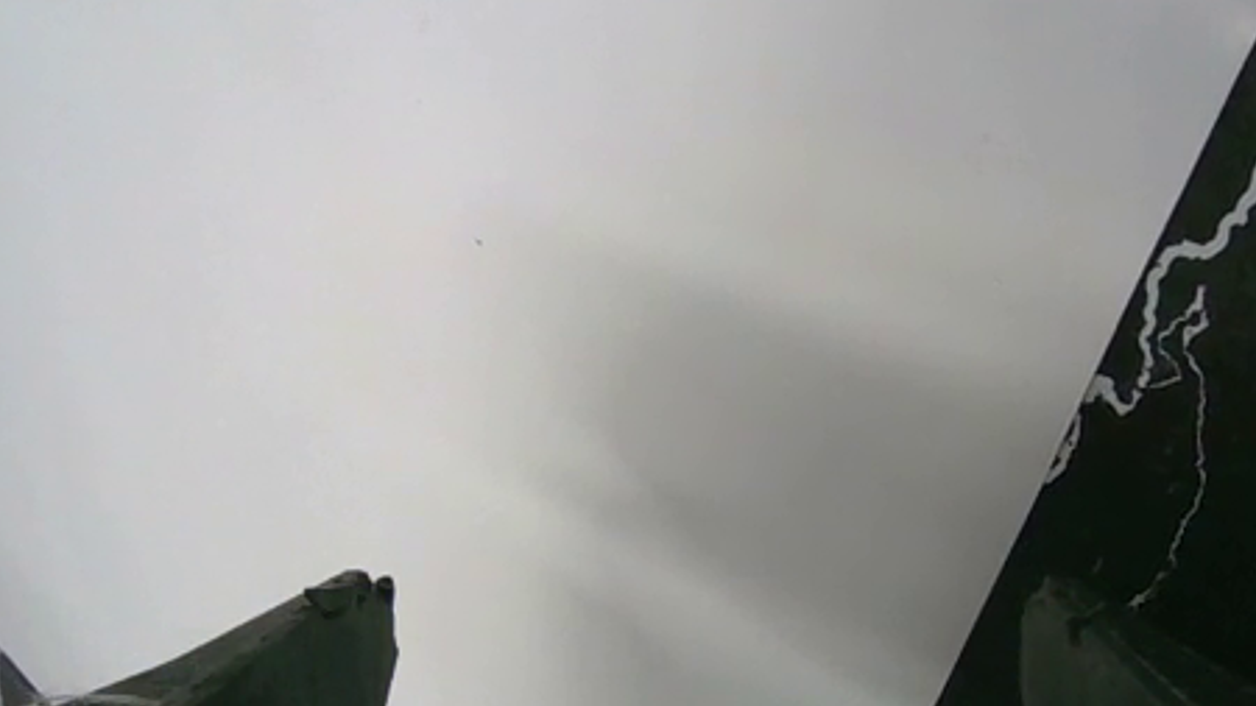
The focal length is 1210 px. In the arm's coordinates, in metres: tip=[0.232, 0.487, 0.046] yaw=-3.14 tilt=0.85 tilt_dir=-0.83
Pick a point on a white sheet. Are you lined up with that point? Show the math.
White sheet: pixel (475, 182)
Where the gripper would land if lowered straight down: (824, 542)
Offset right in the image ≈ -0.065 m
Offset up in the image ≈ 0.047 m
Image right, in the arm's axes = (cos(yaw), sin(yaw)) = (cos(-3.14), sin(-3.14)) = (-1.000, -0.002)
Image up, in the arm's axes = (-sin(yaw), cos(yaw)) = (0.002, -1.000)
Move = offset right × image right + offset up × image up = -0.065 × (-1.000, -0.002) + 0.047 × (0.002, -1.000) = (0.065, -0.047) m
New position = tip + move = (0.232, 0.487) + (0.065, -0.047) = (0.297, 0.440) m
Distance to move = √(0.065² + (-0.047)²) = 0.080 m
Lined up (within 0.02 m)? 0.080 ≥ 0.02, so no
